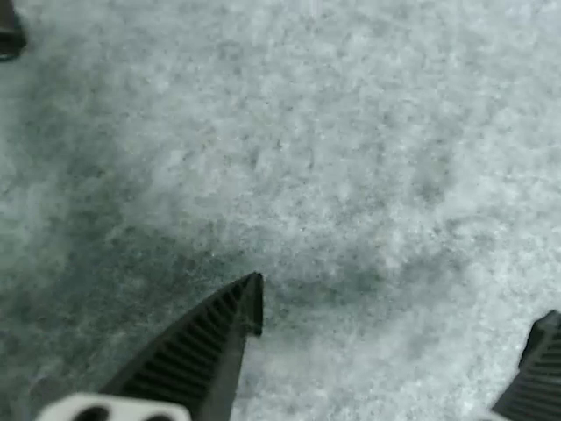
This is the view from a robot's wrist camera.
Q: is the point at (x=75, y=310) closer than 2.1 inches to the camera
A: no
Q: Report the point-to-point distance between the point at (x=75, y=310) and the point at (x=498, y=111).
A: about 6.4 inches
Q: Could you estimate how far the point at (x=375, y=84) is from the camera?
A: about 5.7 inches
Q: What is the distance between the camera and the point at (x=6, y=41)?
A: about 5.3 inches
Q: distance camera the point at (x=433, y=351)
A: about 5.2 inches
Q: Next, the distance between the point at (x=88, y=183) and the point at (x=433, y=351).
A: about 5.1 inches
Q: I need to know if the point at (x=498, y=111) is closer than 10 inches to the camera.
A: yes
